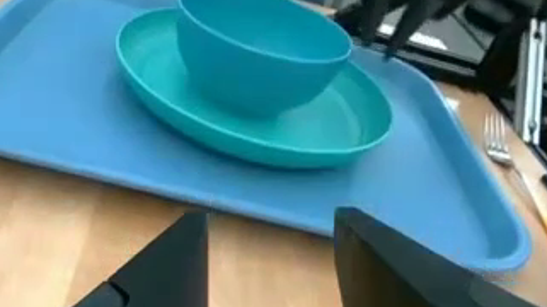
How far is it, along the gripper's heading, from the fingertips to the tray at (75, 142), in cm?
27.3 centimetres.
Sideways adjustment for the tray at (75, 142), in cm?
Left by 11.2 centimetres.
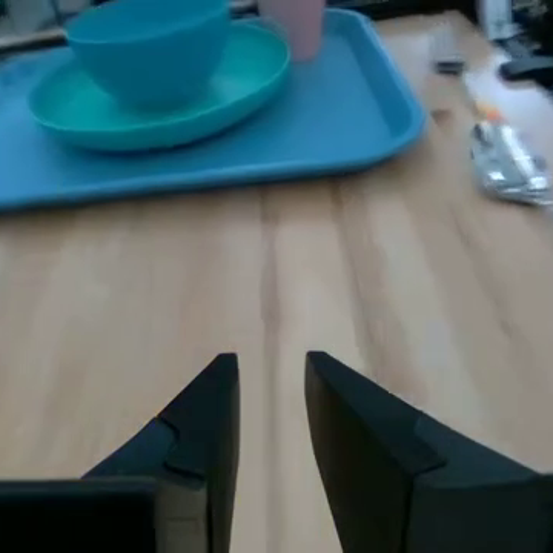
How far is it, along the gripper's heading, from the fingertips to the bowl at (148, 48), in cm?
33.1 centimetres.
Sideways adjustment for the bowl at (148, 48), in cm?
Left by 6.8 centimetres.
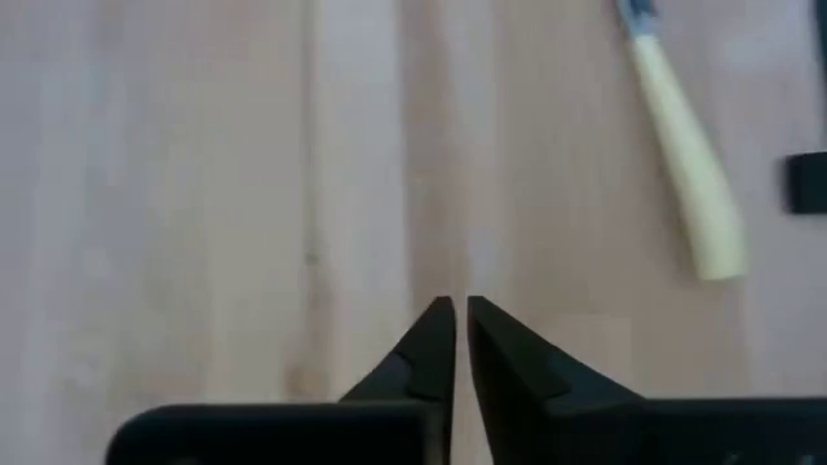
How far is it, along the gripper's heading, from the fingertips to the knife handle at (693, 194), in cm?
7.9 centimetres.
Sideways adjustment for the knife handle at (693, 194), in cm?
Right by 10.9 centimetres.
